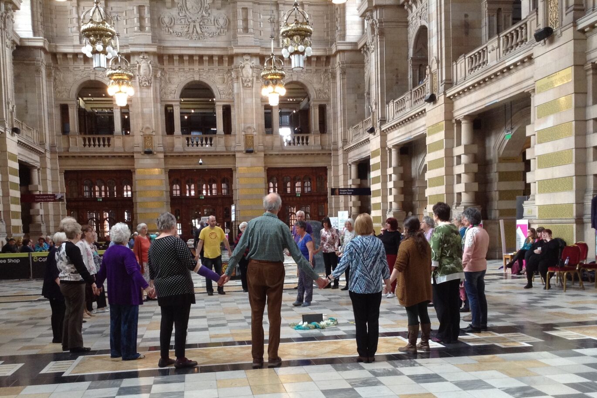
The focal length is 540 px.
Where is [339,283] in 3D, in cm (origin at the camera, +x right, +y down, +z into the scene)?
(100, 207, 1315)

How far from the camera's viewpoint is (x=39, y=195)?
20672mm

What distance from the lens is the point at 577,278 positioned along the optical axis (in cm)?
1121

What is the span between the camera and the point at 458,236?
645 centimetres

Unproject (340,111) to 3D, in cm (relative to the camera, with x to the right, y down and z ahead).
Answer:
(217, -444, 2730)

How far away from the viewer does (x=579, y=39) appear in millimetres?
10453

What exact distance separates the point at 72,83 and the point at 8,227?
954 cm

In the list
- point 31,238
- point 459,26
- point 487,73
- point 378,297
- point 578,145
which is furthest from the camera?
point 31,238

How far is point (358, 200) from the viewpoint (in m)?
26.8

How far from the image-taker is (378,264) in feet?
18.4

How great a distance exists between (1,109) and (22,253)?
610cm

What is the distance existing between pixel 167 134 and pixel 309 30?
62.8 ft

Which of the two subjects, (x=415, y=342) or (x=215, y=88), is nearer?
(x=415, y=342)

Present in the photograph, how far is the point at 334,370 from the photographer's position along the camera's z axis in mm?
5441

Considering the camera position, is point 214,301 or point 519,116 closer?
point 214,301

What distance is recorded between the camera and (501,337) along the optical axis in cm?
661

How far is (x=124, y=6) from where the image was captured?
2659cm

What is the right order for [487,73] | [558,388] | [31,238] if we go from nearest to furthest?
[558,388] < [487,73] < [31,238]

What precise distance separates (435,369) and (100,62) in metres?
8.99

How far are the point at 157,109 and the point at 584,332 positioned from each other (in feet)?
77.0

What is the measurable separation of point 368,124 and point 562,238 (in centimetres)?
1327

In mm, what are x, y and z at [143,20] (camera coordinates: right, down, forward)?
(-7632, -8756, 26297)

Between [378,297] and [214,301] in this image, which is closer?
[378,297]
